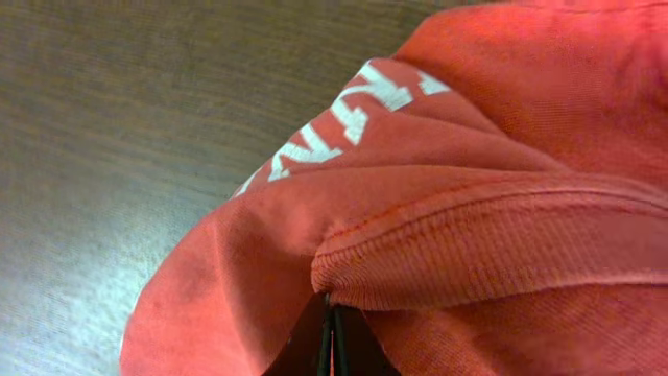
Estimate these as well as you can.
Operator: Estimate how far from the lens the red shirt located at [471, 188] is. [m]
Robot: 0.084 metres.
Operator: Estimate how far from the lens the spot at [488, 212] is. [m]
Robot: 0.082 metres.
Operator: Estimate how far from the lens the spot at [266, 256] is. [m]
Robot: 0.102 metres.
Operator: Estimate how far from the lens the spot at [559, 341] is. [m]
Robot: 0.095 metres.
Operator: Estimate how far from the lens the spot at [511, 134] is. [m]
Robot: 0.119 metres.
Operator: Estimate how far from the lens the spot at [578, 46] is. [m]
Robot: 0.115 metres.
